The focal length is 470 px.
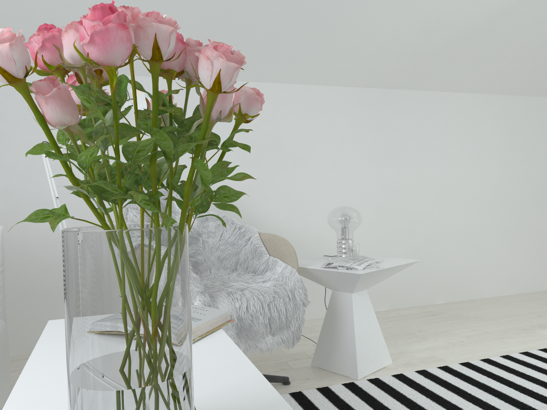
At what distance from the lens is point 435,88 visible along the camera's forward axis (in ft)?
11.7

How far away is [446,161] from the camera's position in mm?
3647

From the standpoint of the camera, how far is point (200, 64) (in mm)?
531

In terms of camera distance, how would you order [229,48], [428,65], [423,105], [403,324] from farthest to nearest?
[423,105] > [428,65] > [403,324] > [229,48]

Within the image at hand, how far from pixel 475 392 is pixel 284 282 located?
3.05 feet

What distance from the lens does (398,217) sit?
351 centimetres

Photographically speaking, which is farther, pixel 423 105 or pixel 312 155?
pixel 423 105

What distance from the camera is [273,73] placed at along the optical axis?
3.11m

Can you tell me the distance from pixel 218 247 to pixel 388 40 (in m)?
1.76

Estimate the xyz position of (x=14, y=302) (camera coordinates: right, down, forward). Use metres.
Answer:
(-1.47, 0.56, 2.69)

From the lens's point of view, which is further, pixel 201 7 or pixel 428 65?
pixel 428 65

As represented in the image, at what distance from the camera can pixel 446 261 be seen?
3.65 m

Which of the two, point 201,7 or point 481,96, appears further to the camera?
point 481,96

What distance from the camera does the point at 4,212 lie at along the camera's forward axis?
2.67 m

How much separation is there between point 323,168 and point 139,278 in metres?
2.81

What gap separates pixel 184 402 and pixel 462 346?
7.78 ft

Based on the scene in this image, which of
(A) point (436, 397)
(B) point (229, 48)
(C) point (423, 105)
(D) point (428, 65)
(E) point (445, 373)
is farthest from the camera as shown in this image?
(C) point (423, 105)

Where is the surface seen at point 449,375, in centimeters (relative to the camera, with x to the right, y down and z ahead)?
(82, 79, 220)

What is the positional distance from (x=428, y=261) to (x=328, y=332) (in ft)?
5.11

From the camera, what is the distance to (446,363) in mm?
2362

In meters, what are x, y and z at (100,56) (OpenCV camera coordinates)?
(-0.18, -0.16, 0.50)

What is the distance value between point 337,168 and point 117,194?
2.88m

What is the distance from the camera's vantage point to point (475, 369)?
2.27 m
